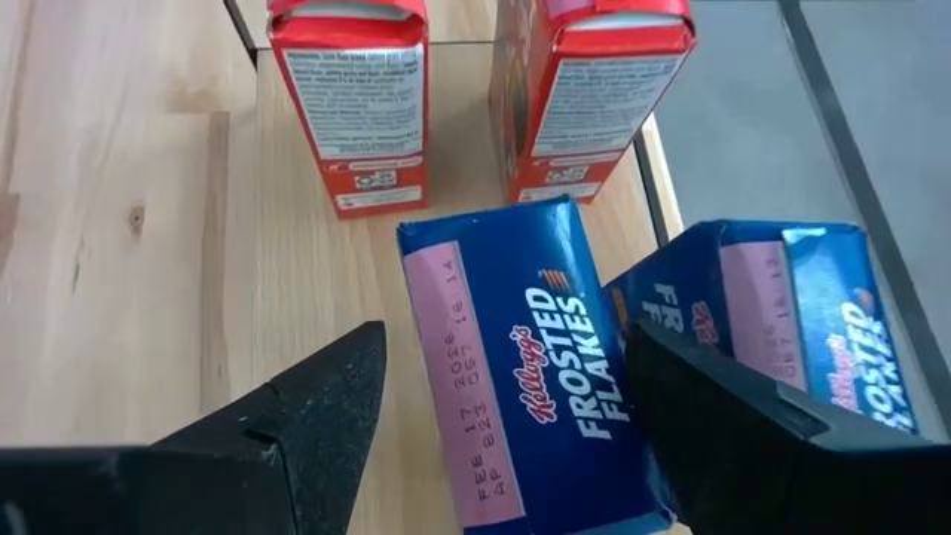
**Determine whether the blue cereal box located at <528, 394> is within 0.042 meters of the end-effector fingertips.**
yes

